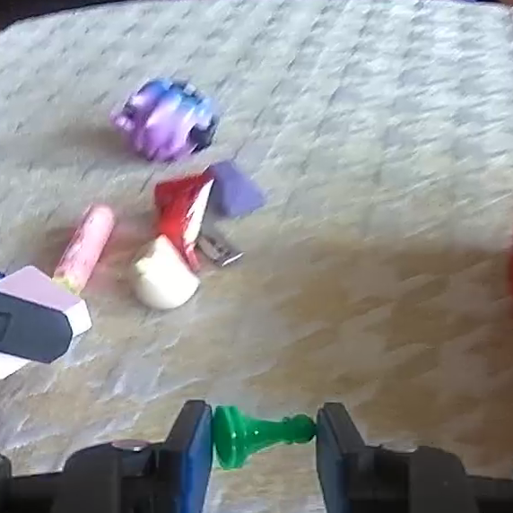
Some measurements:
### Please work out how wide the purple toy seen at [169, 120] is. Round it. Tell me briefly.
My estimate is 5 cm.

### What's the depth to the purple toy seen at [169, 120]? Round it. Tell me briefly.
38 cm.

